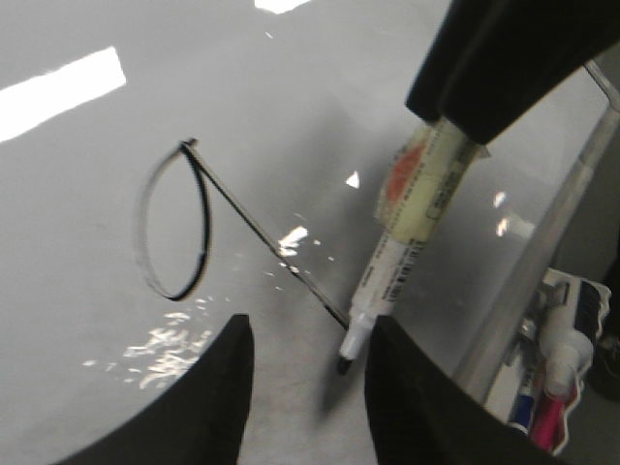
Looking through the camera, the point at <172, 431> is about seven centimetres away.
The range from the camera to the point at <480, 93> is fifteen centimetres.
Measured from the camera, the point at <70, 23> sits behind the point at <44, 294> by four centimetres.
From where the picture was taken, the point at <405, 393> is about nine centimetres away.
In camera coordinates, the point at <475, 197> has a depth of thirty-two centimetres.
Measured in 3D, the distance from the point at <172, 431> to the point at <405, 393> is five centimetres.
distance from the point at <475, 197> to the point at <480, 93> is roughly eighteen centimetres
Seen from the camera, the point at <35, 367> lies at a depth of fifteen centimetres.
